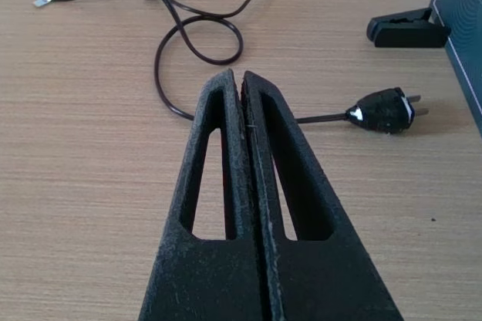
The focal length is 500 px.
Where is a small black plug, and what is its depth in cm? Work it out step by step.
Location: (382, 113)
Endpoints: (375, 92), (396, 133)
Size in the image = √((396 - 375)² + (133 - 92)²) = 46 px
True size ≈ 3.1 cm
Distance = focal length · true size / size in the image = 500 · 3.1 / 46 = 33.7 cm
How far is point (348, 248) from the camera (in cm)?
7.8
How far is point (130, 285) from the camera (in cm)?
27.4
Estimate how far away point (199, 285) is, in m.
0.073
